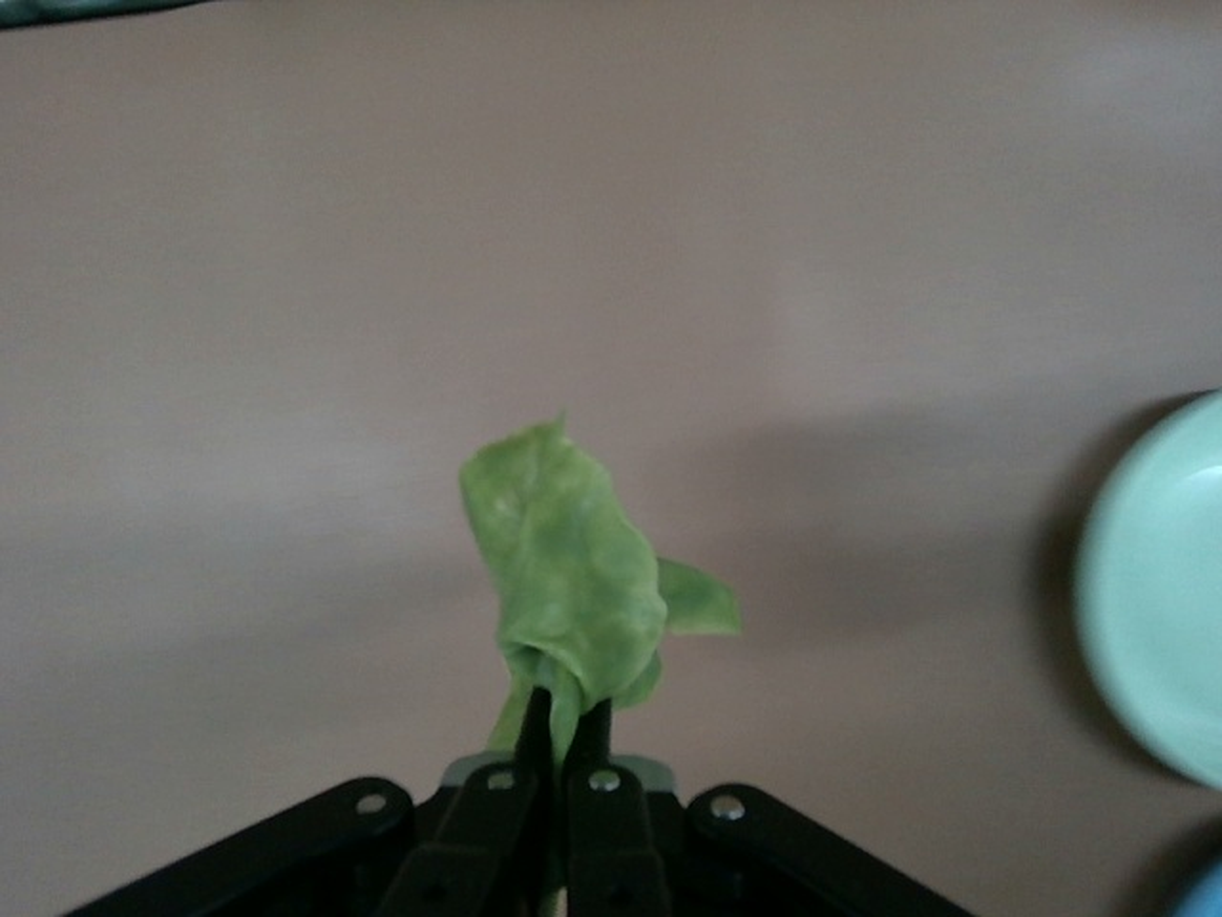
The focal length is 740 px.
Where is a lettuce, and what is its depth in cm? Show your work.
Position in the image: (568, 574)
Endpoints: (462, 467), (635, 704)
Size in pixels = sqrt((635 - 462)^2 + (704 - 467)^2) = 293 px
True size: about 6.8 cm
Depth = focal length * true size / size in pixels = 740 * 6.8 / 293 = 17.2 cm
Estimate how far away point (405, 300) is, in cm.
41.7
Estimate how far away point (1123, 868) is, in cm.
41.1
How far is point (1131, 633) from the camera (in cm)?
39.0
